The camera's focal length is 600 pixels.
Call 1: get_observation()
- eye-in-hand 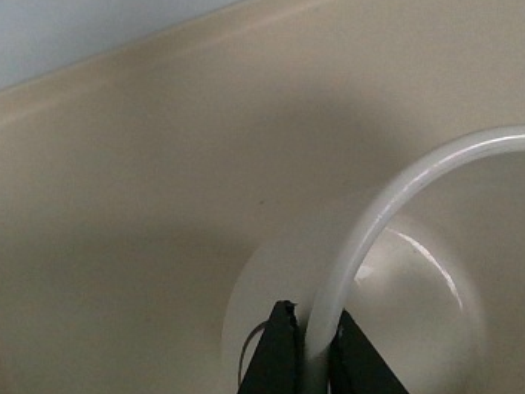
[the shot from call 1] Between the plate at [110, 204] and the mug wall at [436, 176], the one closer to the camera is the mug wall.
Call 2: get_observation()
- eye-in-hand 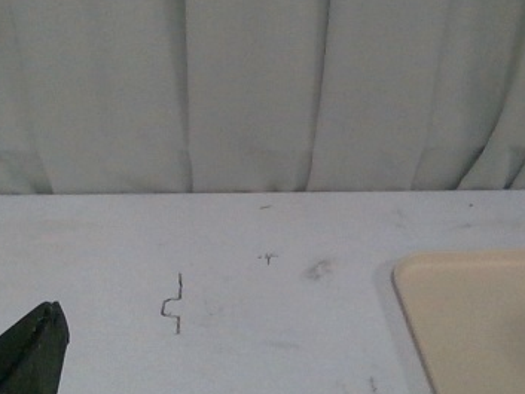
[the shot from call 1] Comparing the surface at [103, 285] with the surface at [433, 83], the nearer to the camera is the surface at [103, 285].
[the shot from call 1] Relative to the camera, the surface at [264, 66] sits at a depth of 262 mm.
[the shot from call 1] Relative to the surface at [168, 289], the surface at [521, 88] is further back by 46 mm.
